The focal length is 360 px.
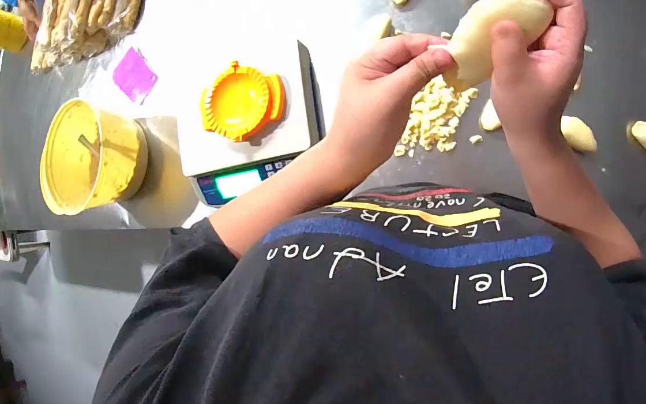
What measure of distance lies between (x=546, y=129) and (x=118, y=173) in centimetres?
59.9

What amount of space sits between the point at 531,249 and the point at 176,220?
0.66 m

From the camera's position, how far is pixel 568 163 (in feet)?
0.70

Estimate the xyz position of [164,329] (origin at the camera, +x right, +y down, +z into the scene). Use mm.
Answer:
(-111, 85, 214)

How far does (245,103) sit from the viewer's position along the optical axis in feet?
1.53

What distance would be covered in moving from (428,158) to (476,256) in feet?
1.07

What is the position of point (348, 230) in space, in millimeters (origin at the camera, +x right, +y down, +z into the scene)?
(15, 17, 209)

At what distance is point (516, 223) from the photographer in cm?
20.8

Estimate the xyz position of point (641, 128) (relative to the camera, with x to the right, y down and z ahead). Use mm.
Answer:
(520, -125, 401)

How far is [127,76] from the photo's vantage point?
1.971 feet

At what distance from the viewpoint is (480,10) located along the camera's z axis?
17.6cm

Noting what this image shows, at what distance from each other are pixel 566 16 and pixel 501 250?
152 mm

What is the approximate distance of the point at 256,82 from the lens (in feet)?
1.52

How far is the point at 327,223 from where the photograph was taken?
21.5cm

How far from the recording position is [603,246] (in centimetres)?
23.1

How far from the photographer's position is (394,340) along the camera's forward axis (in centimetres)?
16.4
